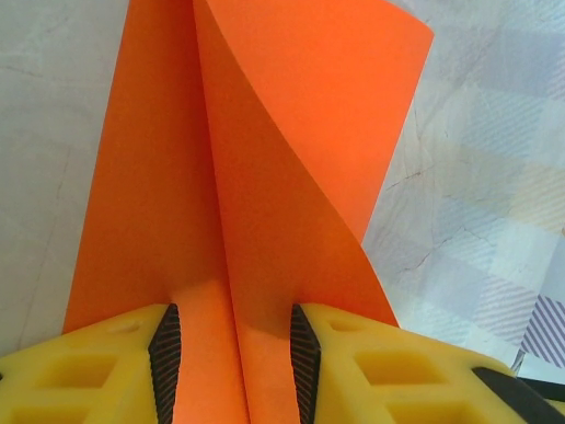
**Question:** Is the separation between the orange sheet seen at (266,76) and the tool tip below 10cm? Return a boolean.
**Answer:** true

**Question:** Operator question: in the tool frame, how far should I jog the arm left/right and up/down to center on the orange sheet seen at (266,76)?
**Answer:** 0.7cm to the right, then 4.8cm up

